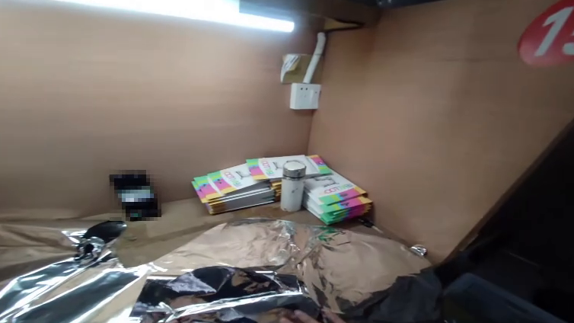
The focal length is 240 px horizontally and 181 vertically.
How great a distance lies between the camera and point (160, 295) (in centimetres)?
37.0

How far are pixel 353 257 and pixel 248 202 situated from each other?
0.357 metres

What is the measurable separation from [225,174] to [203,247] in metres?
0.295

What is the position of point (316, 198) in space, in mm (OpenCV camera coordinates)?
(81, 136, 643)

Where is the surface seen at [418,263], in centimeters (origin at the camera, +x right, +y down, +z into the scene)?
(30.8, 31.4, 50.1)

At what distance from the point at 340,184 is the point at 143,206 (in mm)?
550

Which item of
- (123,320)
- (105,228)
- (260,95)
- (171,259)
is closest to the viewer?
(123,320)

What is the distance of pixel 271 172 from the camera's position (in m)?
0.701

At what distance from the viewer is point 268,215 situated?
0.676 m

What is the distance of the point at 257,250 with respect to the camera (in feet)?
1.711

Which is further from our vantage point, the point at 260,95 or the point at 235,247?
the point at 260,95

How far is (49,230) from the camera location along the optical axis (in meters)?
0.516

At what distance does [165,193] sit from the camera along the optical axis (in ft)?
2.318

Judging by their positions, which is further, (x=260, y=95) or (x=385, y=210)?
(x=260, y=95)

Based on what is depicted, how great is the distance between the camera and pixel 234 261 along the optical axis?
0.487m

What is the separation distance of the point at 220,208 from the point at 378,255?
44.8cm

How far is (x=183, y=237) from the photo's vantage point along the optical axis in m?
0.562

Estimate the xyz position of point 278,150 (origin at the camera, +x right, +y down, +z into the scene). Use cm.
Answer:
(-2.8, -4.1, 83.2)

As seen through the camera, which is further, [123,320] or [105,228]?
[105,228]

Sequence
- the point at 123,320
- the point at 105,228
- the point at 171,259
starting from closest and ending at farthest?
the point at 123,320 → the point at 171,259 → the point at 105,228

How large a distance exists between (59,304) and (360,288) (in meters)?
0.542

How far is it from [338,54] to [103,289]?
2.813 ft

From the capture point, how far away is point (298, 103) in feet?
2.512
